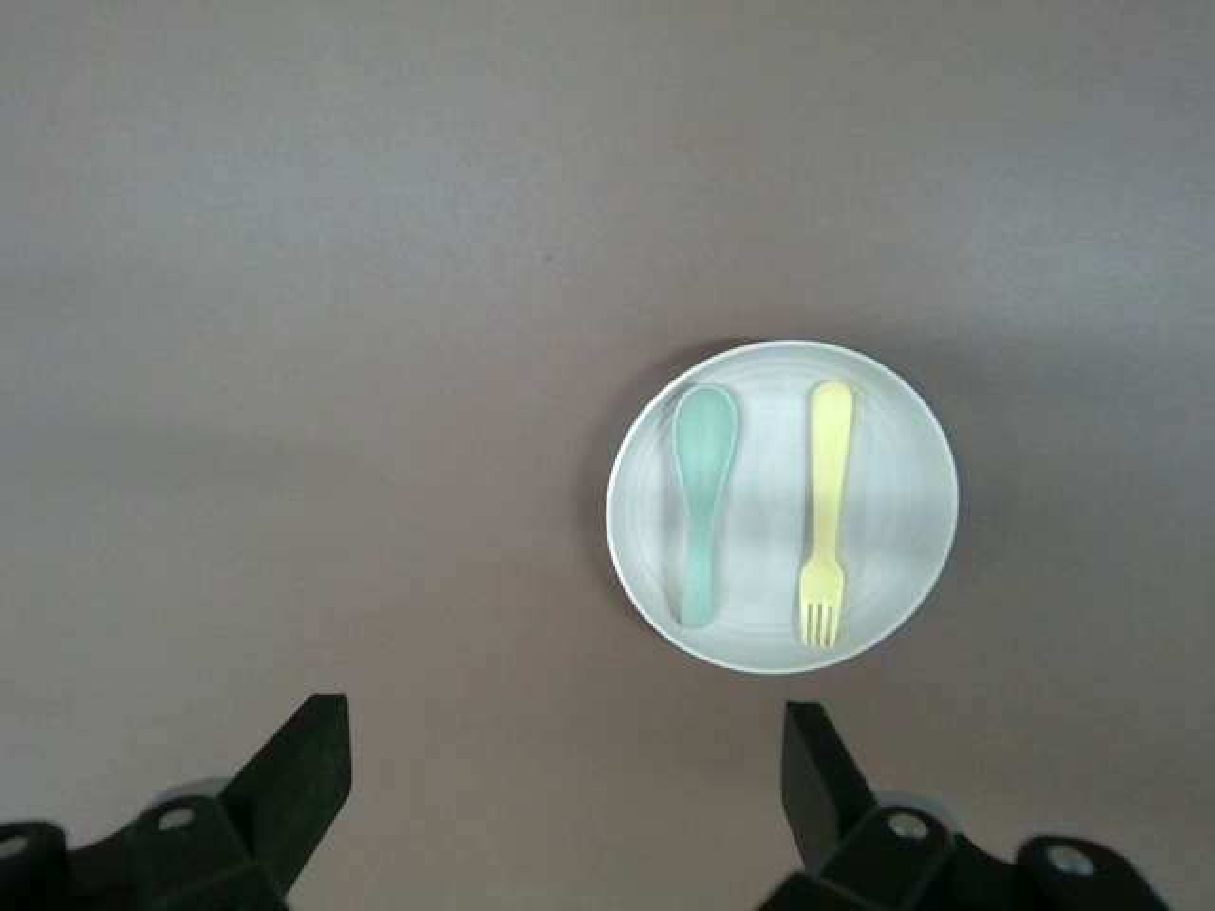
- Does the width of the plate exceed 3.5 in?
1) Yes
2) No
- 1)
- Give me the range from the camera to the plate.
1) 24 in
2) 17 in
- 2)
